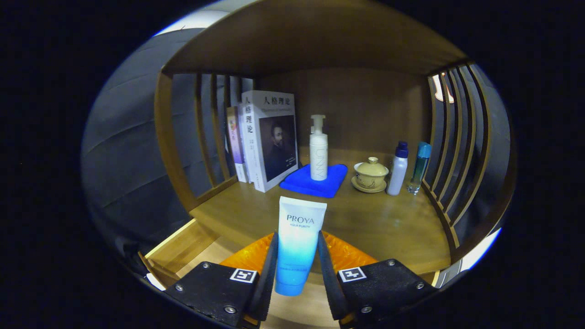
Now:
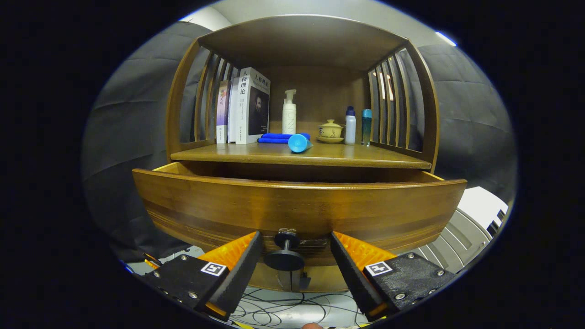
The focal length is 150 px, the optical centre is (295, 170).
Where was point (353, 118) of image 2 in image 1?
[403, 161]
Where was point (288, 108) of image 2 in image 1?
[316, 142]
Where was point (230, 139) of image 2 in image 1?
[250, 180]
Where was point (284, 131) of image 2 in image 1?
[312, 172]
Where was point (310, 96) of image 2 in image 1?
[349, 115]
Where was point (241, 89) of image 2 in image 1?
[248, 125]
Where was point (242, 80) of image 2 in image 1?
[246, 111]
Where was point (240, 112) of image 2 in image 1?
[253, 157]
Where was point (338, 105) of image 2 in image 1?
[387, 127]
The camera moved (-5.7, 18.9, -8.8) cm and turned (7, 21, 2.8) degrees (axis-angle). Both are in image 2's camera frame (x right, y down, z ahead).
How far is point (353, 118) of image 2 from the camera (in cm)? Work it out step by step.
In image 1: (403, 161)
Lens distortion: too large to triangulate
Depth: about 40.4 cm
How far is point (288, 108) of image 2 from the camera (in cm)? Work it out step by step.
In image 1: (316, 142)
Lens distortion: too large to triangulate
Depth: about 42.1 cm
